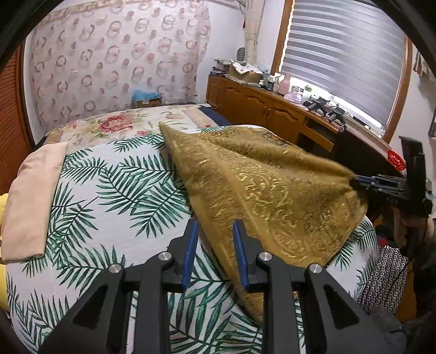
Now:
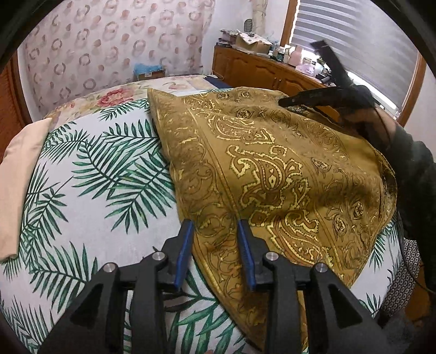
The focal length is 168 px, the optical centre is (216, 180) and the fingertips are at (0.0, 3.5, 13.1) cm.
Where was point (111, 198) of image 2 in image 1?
[134, 214]
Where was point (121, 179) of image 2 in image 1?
[140, 201]
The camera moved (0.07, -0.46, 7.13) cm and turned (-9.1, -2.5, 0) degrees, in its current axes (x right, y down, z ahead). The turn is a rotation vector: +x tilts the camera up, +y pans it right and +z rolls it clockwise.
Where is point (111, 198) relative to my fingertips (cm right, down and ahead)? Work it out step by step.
In image 1: (134, 214)
Lens distortion: too large to triangulate
Depth by eye ≈ 13.6 cm
Right of the camera ≈ -9.9 cm
Down from the camera ≈ 1.7 cm
Offset = (right, down, depth) - fingertips = (-9.9, 1.7, 13.6) - (0.0, 3.5, 13.1) = (-9.9, -1.8, 0.5) cm
Between the fingers? no
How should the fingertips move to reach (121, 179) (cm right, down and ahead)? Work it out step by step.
In image 1: (140, 201)
Lens distortion: too large to triangulate
Depth by eye ≈ 15.3 cm
Right of the camera ≈ -9.7 cm
Down from the camera ≈ -0.2 cm
Offset = (right, down, depth) - fingertips = (-9.7, -0.2, 15.3) - (0.0, 3.5, 13.1) = (-9.7, -3.7, 2.2) cm
Between the fingers? no
